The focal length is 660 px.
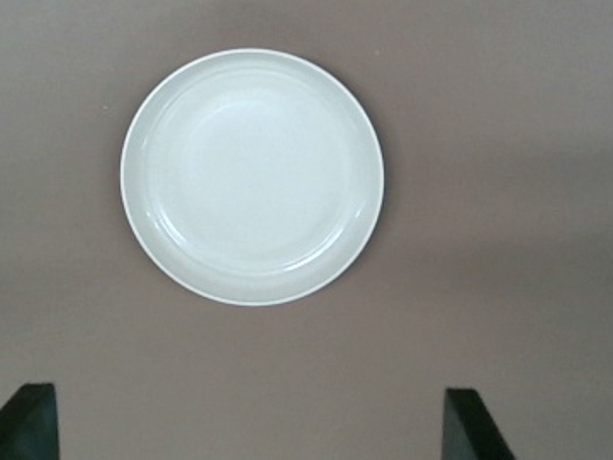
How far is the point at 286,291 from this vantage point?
20.80 inches

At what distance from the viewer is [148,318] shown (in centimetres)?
55.4

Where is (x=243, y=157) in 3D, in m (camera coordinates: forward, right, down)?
(0.509, -0.049, -0.057)

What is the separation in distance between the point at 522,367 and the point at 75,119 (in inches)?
16.34

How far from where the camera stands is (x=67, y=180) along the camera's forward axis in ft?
1.71

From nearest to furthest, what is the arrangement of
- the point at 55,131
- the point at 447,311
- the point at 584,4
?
the point at 584,4 → the point at 55,131 → the point at 447,311

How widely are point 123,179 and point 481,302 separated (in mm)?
301

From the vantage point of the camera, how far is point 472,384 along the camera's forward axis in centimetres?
56.5

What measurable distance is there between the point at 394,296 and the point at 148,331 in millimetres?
206

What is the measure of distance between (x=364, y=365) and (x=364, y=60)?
252 millimetres

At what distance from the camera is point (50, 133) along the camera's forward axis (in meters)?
0.51

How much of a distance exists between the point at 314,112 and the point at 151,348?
0.792ft

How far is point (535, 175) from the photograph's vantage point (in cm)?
51.3

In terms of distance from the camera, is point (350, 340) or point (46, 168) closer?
point (46, 168)

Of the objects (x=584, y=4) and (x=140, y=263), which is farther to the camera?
(x=140, y=263)

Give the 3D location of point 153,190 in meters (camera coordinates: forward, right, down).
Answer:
(0.510, -0.119, -0.031)

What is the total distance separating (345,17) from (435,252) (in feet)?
0.65

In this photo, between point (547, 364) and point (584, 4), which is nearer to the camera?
point (584, 4)

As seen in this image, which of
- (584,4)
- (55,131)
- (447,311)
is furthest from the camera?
(447,311)

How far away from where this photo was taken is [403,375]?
0.56 metres

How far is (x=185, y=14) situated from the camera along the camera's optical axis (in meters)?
0.48

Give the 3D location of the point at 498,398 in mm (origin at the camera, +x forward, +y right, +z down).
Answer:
(569, 161, 140)

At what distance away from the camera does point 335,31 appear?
0.48 meters
